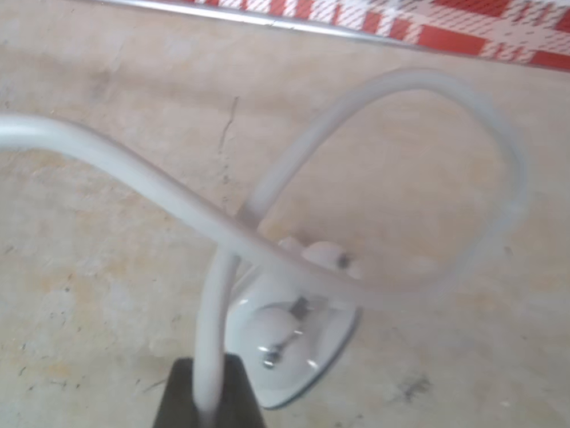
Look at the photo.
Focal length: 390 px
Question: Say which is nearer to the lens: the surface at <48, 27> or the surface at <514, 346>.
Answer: the surface at <514, 346>

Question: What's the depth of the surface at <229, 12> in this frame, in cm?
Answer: 44 cm

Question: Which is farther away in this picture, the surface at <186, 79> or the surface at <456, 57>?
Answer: the surface at <456, 57>

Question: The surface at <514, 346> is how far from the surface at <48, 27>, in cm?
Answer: 50 cm

